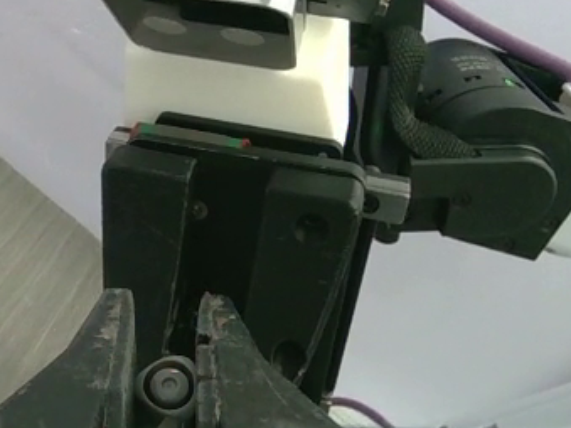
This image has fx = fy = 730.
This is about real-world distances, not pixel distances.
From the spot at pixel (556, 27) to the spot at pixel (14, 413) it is six hundred eight millimetres.
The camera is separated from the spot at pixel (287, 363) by one hundred eighty-two millimetres.
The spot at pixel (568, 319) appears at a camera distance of seven hundred twenty-one millimetres.
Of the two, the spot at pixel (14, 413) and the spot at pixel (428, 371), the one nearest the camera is the spot at pixel (14, 413).
